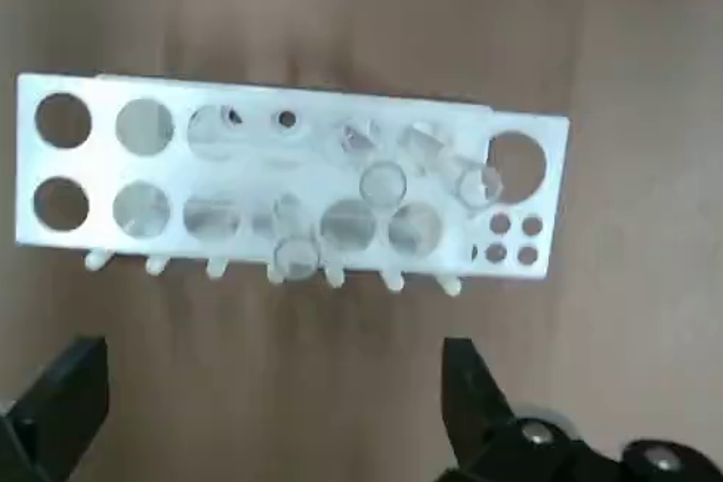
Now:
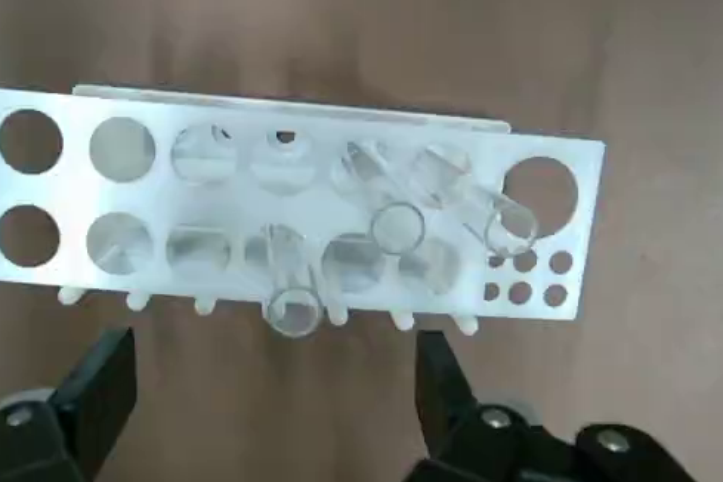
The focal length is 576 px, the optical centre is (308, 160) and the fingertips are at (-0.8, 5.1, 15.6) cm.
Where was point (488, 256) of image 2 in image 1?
[468, 219]
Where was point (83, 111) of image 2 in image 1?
[110, 94]
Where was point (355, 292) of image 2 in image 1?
[350, 252]
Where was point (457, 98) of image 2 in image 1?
[444, 85]
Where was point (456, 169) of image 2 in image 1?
[439, 143]
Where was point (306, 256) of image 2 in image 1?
[306, 217]
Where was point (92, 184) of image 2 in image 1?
[118, 157]
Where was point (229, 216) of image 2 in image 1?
[238, 187]
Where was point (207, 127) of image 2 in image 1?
[218, 108]
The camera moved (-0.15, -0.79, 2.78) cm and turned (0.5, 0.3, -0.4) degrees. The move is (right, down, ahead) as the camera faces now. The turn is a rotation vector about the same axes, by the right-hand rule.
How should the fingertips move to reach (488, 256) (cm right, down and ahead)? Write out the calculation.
In image 1: (468, 219)
Lens distortion: small
Without the rotation = (468, 219) rotated by (-0.5, -0.3, 0.4) degrees = (464, 225)
Shift in y = 225 − 256 = -31 px
Pixels from centre = 225 − 160 = 65 px
Depth = (focal length × move down − pixels from centre × move ahead) / shift = (576 × (-0.79) − 65 × 2.78) / (-31) = (-455.04 − 180.7) / (-31) = -635.74 / (-31) = 20.5 cm
Right of the camera = (x − centre x) × depth / focal length = (488 − 308) × 20.5 / 576 = 6.4 cm
Down from the camera = (y − centre y) × depth / focal length = (256 − 160) × 20.5 / 576 = 3.4 cm
From the fingertips = (right, down, depth) − fingertips = (6.4, 3.4, 20.5) − (-0.8, 5.1, 15.6) = (7.2, -1.7, 4.9) cm
Between the fingers? no
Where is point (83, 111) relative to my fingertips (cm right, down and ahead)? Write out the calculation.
In image 1: (110, 94)
Lens distortion: small
Without the rotation = (110, 94) rotated by (-0.5, -0.3, 0.4) degrees = (107, 98)
Shift in x = 107 − 83 = 24 px
Pixels from centre = 107 − 308 = -201 px
Depth = (focal length × move right − pixels from centre × move ahead) / shift = (576 × (-0.15) − (-201) × 2.78) / 24 = (-86.4 − (-558.78)) / 24 = 472.38 / 24 = 19.7 cm
Right of the camera = (x − centre x) × depth / focal length = (83 − 308) × 19.7 / 576 = -7.7 cm
Down from the camera = (y − centre y) × depth / focal length = (111 − 160) × 19.7 / 576 = -1.7 cm
From the fingertips = (right, down, depth) − fingertips = (-7.7, -1.7, 19.7) − (-0.8, 5.1, 15.6) = (-6.9, -6.8, 4.1) cm
Between the fingers? no
